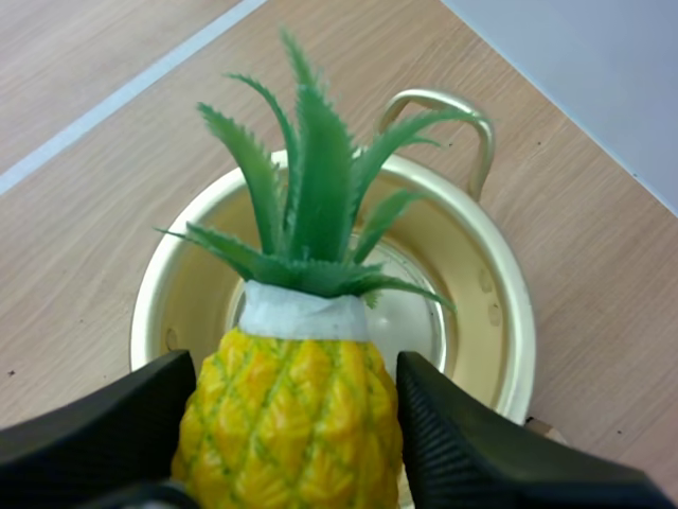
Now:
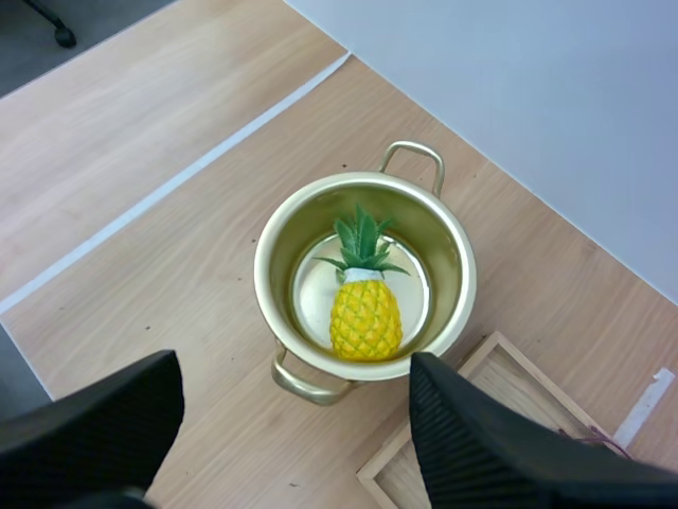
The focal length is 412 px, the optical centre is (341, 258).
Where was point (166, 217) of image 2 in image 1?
[52, 195]
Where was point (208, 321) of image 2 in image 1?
[103, 366]
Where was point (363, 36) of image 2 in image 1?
out of view
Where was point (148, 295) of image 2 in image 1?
[18, 318]
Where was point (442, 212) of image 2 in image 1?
[482, 231]
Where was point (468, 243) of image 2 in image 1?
[527, 297]
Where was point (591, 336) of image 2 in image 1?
out of view
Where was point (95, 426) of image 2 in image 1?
on the gripper
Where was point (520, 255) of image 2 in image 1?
[602, 283]
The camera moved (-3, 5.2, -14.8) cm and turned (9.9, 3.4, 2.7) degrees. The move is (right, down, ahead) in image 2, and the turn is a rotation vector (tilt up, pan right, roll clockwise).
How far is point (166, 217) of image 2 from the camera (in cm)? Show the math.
In image 1: (52, 195)
Lens distortion: small
Without the rotation = (52, 195) rotated by (-9.9, -3.4, -2.7) degrees = (16, 280)
Shift in x = 16 − 166 = -150 px
Pixels from centre = 16 − 341 = -325 px
Depth = (focal length × move right − pixels from centre × move ahead) / shift = (412 × (-3) − (-325) × (-14.8)) / (-150) = (-1236 − 4810) / (-150) = -6046 / (-150) = 40.3 cm
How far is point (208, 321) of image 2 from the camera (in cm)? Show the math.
In image 1: (103, 366)
Lens distortion: small
Without the rotation = (103, 366) rotated by (-9.9, -3.4, -2.7) degrees = (59, 466)
Shift in x = 59 − 208 = -149 px
Pixels from centre = 59 − 341 = -282 px
Depth = (focal length × move right − pixels from centre × move ahead) / shift = (412 × (-3) − (-282) × (-14.8)) / (-149) = (-1236 − 4173.6) / (-149) = -5409.6 / (-149) = 36.3 cm
